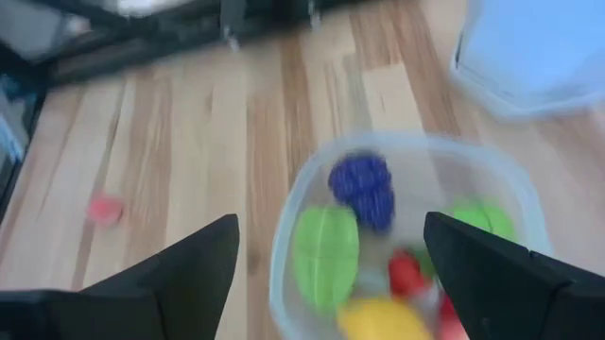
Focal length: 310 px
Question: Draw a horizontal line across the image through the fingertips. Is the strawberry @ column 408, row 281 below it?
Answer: Yes.

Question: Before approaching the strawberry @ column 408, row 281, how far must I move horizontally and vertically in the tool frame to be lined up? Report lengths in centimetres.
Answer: Right 5.9 centimetres and down 8.5 centimetres.

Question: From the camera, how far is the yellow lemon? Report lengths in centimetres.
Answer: 19.1 centimetres.

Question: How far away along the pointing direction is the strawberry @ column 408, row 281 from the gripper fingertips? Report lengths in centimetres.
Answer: 6.9 centimetres.

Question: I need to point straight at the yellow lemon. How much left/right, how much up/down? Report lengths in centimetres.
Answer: Right 3.4 centimetres and down 9.9 centimetres.

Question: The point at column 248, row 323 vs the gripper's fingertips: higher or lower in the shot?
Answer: Lower.

